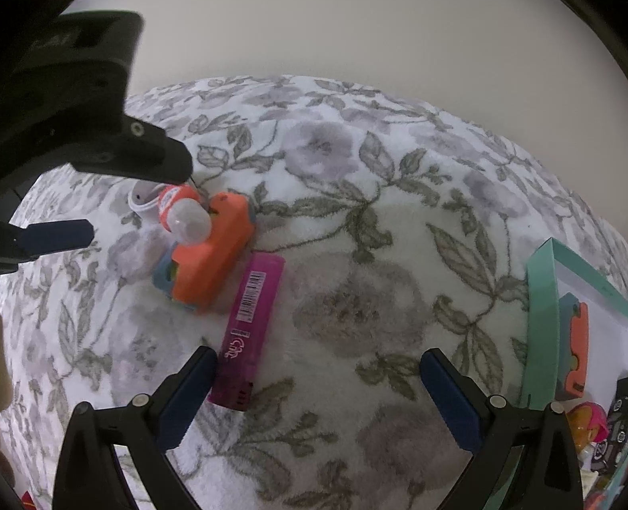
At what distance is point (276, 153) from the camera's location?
0.630 feet

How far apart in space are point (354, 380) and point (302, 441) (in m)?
0.04

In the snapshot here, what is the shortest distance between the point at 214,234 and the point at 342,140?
13.5cm

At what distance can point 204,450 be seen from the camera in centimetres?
8.3

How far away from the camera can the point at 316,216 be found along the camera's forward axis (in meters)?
0.15

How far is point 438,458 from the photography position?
0.08 m

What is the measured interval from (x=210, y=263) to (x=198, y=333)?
0.04m

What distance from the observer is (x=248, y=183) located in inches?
6.85

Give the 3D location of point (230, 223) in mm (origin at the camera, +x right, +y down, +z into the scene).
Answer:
(-45, -17, 127)

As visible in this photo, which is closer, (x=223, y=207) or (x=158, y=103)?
(x=223, y=207)

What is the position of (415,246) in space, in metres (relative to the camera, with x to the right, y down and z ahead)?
(0.062, -0.006, 0.142)

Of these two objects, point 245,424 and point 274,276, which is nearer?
point 245,424

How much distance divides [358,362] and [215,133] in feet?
0.79

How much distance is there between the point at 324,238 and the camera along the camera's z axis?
0.15 metres

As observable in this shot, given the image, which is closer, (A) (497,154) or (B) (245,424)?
(B) (245,424)

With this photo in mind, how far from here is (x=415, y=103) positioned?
25.7cm

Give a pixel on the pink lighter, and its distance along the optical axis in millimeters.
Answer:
[250, 329], 108 millimeters

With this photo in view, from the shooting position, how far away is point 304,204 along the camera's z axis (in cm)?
16.0
